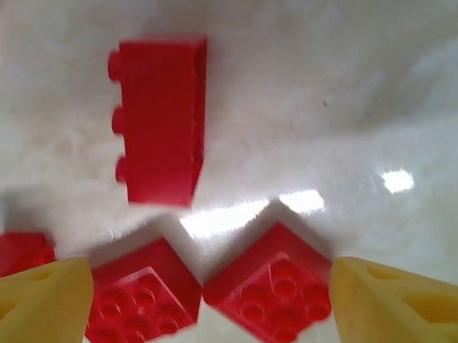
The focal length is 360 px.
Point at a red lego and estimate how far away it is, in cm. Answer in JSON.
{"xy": [272, 292], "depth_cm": 12.5}
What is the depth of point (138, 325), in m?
0.139
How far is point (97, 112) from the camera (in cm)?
13.1
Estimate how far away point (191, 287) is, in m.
0.147
